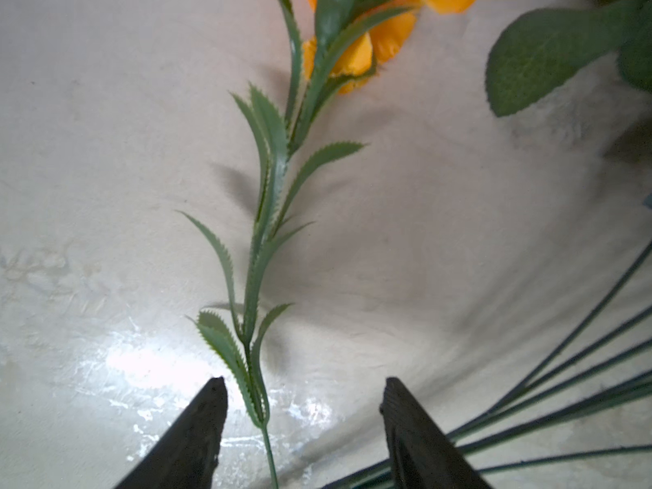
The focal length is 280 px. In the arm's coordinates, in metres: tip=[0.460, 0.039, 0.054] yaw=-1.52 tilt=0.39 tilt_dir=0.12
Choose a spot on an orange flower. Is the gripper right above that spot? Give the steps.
Orange flower: at (383, 41)
Spot straight below the gripper: (303, 349)
Gap right in the image ≈ 0.030 m
Gap up in the image ≈ 0.119 m
Image right, in the arm's axes = (cos(yaw), sin(yaw)) = (cos(-1.52), sin(-1.52)) = (0.051, -0.999)
Image up, in the arm's axes = (-sin(yaw), cos(yaw)) = (0.999, 0.051)
Move = gap right · image right + gap up · image up = 0.030 · (0.051, -0.999) + 0.119 · (0.999, 0.051) = (0.120, -0.024) m
New position = tip + move = (0.460, 0.039) + (0.120, -0.024) = (0.580, 0.015) m
Length of the move = √(0.120² + (-0.024)²) = 0.122 m
Lined up (within 0.02 m)? 0.122 ≥ 0.02, so no
